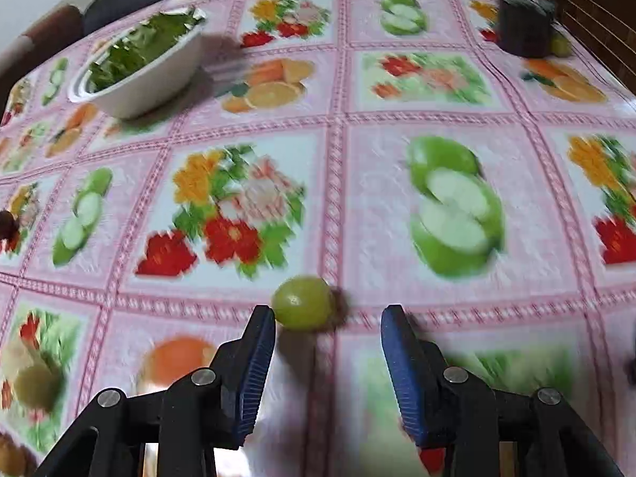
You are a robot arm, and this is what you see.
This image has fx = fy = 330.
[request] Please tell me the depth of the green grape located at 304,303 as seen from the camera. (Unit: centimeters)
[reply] Looks like 12.0 cm.
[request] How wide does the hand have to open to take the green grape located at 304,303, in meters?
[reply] My estimate is 0.025 m.
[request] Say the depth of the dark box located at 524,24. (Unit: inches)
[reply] I'd estimate 8.1 in.
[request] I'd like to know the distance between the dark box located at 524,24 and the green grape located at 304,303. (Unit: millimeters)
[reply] Approximately 289 mm.
